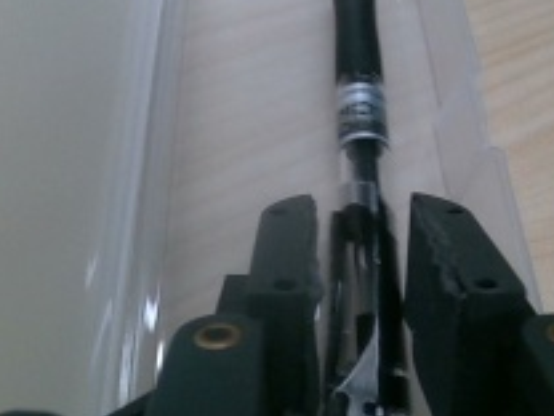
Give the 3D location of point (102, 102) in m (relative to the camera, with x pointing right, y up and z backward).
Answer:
(-0.041, 0.025, -0.140)

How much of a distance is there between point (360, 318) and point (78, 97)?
89 mm

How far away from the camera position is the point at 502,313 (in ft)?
0.229

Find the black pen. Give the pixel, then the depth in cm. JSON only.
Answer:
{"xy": [358, 60], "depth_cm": 12.8}

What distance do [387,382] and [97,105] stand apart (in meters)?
0.094

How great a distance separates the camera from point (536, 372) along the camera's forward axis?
0.062 metres

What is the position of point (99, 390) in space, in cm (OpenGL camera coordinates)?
(-3.2, -3.3, -10.7)

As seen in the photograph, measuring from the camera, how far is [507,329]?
0.231ft

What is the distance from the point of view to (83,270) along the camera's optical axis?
0.118 meters

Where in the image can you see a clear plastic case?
[467, 140]

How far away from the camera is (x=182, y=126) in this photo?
138 mm

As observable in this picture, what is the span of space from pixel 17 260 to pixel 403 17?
12.0 centimetres

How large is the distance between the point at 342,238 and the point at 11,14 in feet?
0.360

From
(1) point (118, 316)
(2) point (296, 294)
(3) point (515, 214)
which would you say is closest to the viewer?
(2) point (296, 294)

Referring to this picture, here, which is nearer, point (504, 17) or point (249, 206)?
point (249, 206)

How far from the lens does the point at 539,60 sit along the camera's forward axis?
16.4 centimetres

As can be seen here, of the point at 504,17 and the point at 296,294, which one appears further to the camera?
the point at 504,17

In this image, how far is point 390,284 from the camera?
95mm

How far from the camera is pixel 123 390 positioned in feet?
0.353
